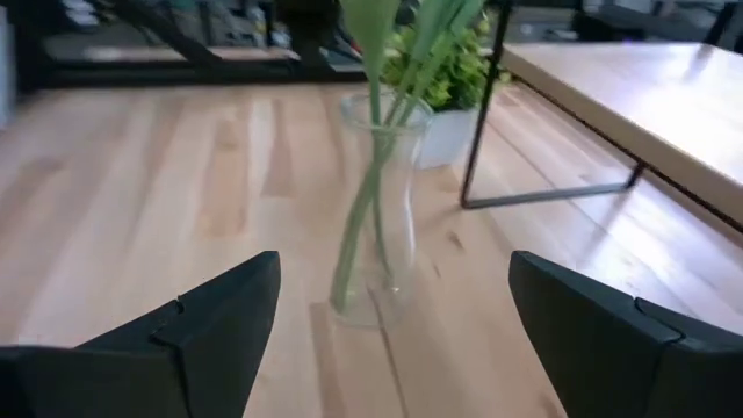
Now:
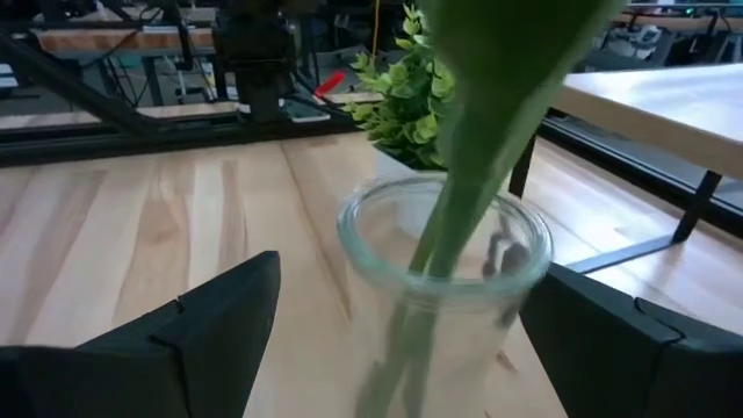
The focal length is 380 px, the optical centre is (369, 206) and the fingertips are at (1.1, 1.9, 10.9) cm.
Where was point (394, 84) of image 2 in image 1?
[405, 44]
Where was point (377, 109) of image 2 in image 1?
[393, 61]
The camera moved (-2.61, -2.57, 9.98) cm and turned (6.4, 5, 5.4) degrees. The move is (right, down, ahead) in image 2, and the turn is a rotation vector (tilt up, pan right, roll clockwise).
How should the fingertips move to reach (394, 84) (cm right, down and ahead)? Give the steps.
In image 1: (405, 44)
Lens distortion: small
Without the rotation = (405, 44) rotated by (-6.4, -5, -5.4) degrees = (358, 91)
Shift in x = 358 − 394 = -36 px
Pixels from centre = 358 − 369 = -11 px
Depth = (focal length × move right − pixels from centre × move ahead) ÷ shift = (380 × (-2.61) − (-11) × 9.98) ÷ (-36) = (-991.8 − (-109.78)) ÷ (-36) = -882.02 ÷ (-36) = 24.5 cm
Right of the camera = (x − centre x) × depth ÷ focal length = (394 − 369) × 24.5 ÷ 380 = 1.6 cm
Down from the camera = (y − centre y) × depth ÷ focal length = (84 − 206) × 24.5 ÷ 380 = -7.9 cm
From the fingertips = (right, down, depth) − fingertips = (1.6, -7.9, 24.5) − (1.1, 1.9, 10.9) = (0.5, -9.8, 13.6) cm
Is that point where the fingertips would close? no
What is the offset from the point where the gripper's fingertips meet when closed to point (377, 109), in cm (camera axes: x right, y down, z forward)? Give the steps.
In image 1: (393, 61)
Lens distortion: small
Without the rotation = (393, 61) rotated by (-6.4, -5, -5.4) degrees = (348, 108)
Shift in x = 348 − 377 = -29 px
Pixels from centre = 348 − 369 = -21 px
Depth = (focal length × move right − pixels from centre × move ahead) ÷ shift = (380 × (-2.61) − (-21) × 9.98) ÷ (-29) = (-991.8 − (-209.58)) ÷ (-29) = -782.22 ÷ (-29) = 27.0 cm
Right of the camera = (x − centre x) × depth ÷ focal length = (377 − 369) × 27.0 ÷ 380 = 0.6 cm
Down from the camera = (y − centre y) × depth ÷ focal length = (109 − 206) × 27.0 ÷ 380 = -6.9 cm
From the fingertips = (right, down, depth) − fingertips = (0.6, -6.9, 27.0) − (1.1, 1.9, 10.9) = (-0.5, -8.8, 16.1) cm
Is that point where the fingertips would close? no
